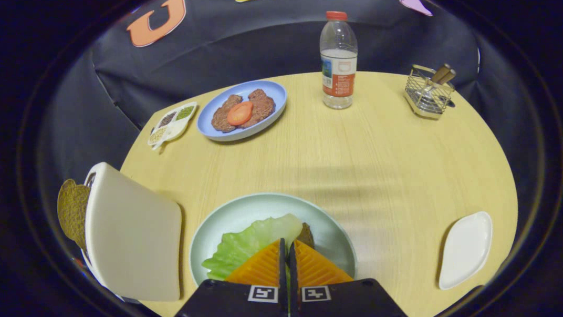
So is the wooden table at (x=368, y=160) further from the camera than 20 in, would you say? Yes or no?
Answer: No
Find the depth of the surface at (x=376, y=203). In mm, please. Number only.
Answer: 189
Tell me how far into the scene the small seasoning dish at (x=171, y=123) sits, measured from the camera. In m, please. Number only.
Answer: 0.394
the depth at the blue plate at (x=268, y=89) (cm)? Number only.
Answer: 38.4
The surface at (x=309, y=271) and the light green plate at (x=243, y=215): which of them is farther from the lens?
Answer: light green plate at (x=243, y=215)
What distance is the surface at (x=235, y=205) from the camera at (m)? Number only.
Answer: 0.205
